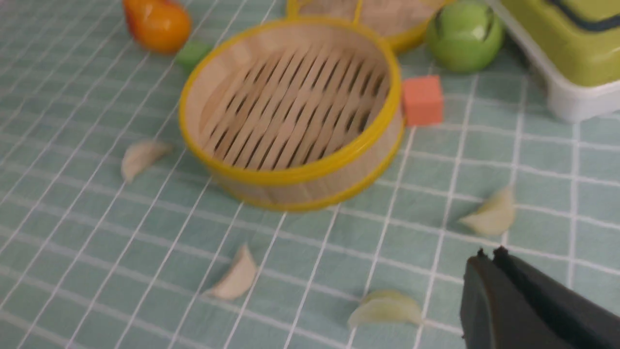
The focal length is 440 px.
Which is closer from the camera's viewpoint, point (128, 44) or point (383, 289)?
point (383, 289)

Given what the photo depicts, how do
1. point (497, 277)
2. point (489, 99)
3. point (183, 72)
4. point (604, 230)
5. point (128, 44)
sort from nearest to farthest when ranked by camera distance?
point (497, 277) → point (604, 230) → point (489, 99) → point (183, 72) → point (128, 44)

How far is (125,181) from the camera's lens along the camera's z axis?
0.496 metres

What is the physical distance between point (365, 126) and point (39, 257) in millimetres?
366

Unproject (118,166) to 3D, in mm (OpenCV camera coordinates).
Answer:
(-233, -19, 512)

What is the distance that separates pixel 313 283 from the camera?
379 millimetres

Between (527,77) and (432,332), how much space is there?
0.918 feet

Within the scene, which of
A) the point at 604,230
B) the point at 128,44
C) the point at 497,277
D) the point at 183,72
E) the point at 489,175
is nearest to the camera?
the point at 497,277

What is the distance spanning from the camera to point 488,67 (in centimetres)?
47.4

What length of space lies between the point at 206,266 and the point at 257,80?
215mm

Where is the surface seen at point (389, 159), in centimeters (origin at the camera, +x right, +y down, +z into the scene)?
(6.7, -2.2, 42.1)

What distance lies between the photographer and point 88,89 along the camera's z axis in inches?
23.96

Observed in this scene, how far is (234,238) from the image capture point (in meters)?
0.421

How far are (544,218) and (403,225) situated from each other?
11.4cm

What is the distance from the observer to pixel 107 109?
0.574 meters

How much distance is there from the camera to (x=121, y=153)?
523mm

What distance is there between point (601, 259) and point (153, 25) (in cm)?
53.8

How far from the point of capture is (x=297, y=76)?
492mm

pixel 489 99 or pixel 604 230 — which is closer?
pixel 604 230

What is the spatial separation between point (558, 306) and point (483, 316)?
0.047 feet

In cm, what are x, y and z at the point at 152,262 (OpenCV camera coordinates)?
(-16.2, 7.7, 42.8)

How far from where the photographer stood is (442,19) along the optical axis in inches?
17.15

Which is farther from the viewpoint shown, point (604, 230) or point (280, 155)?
point (280, 155)
